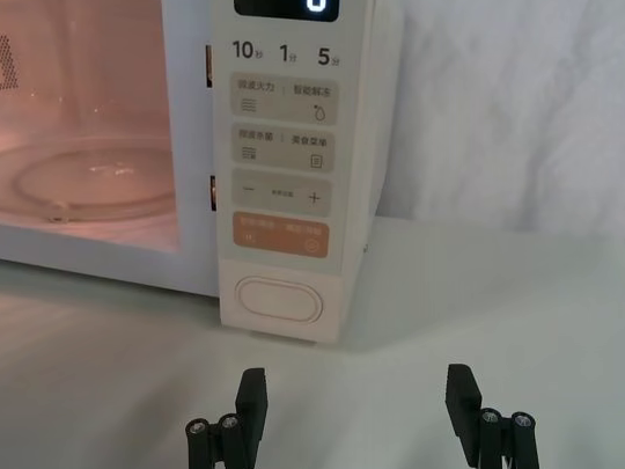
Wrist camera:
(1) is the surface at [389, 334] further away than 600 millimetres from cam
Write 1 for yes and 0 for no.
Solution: 0
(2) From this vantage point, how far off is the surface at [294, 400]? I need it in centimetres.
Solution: about 27 centimetres
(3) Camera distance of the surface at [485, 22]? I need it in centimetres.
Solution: about 51 centimetres
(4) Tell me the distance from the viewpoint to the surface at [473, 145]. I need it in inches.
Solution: about 22 inches
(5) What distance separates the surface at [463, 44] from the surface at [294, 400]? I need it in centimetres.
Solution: about 45 centimetres
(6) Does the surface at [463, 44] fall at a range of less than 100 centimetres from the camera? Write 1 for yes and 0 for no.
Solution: 1
